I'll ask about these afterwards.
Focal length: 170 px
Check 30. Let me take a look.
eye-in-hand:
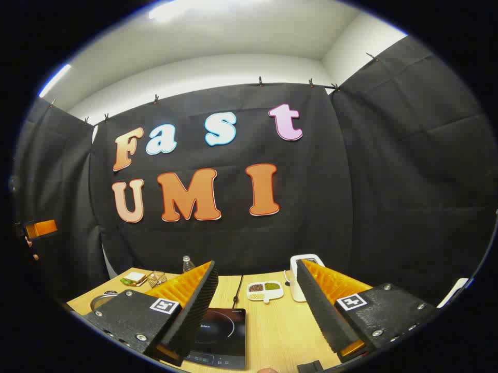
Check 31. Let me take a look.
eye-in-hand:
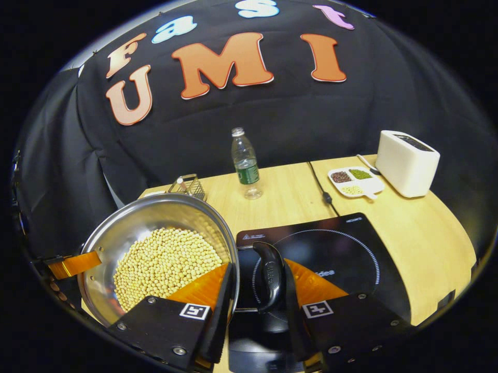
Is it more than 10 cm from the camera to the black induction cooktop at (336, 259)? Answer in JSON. {"result": true}
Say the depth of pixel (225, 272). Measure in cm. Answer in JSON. {"result_cm": 11.1}
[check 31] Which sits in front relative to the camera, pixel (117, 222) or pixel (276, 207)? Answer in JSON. {"result": "pixel (117, 222)"}
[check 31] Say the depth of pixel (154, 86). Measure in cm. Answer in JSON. {"result_cm": 49.3}
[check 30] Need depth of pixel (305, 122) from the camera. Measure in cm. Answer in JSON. {"result_cm": 95.1}
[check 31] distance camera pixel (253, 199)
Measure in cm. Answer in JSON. {"result_cm": 49.9}
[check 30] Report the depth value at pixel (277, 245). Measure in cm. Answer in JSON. {"result_cm": 86.9}
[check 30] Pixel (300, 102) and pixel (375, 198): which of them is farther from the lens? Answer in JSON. {"result": "pixel (300, 102)"}
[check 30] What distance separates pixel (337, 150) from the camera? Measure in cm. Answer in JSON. {"result_cm": 92.2}
